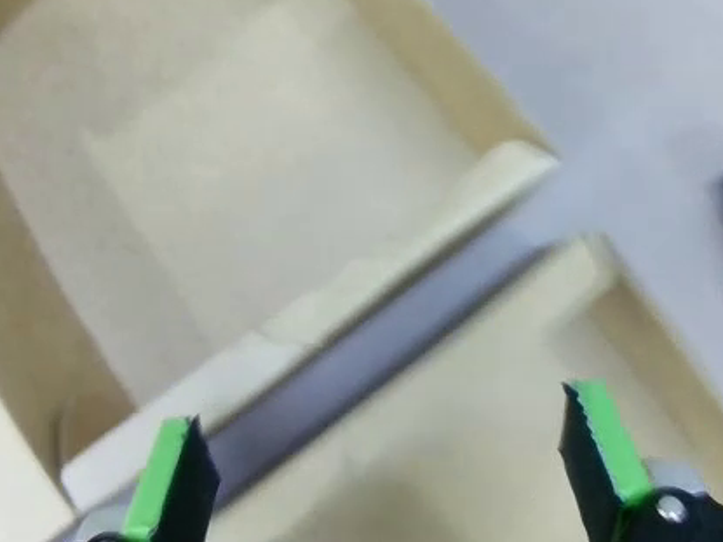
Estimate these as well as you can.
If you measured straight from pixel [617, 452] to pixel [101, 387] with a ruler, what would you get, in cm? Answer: 21 centimeters.
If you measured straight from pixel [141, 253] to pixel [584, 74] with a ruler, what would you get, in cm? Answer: 21 centimeters.
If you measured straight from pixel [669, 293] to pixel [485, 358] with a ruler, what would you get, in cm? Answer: 13 centimeters.
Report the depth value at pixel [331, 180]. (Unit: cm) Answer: 26 centimeters.
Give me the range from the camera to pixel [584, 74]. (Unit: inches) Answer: 10 inches.
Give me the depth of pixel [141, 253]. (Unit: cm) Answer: 27 centimeters.
